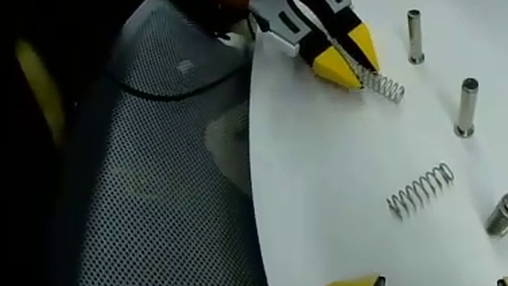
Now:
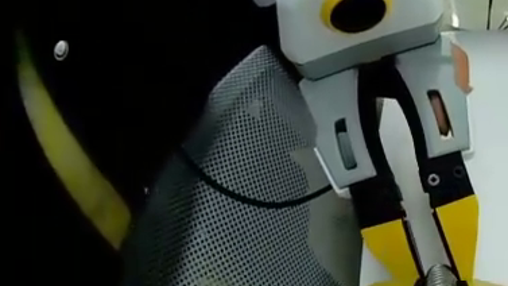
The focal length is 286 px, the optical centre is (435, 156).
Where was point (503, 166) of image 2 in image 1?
hidden
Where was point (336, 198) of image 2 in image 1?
[223, 94]
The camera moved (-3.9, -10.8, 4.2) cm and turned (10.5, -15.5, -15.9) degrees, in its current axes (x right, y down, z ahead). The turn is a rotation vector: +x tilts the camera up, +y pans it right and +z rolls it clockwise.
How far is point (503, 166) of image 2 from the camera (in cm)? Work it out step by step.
Same point in image 1: hidden, so can't triangulate
Estimated depth: about 30.1 cm
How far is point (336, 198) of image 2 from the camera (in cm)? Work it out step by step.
Same point in image 1: (223, 94)
Lens distortion: too large to triangulate
Estimated depth: about 26.2 cm
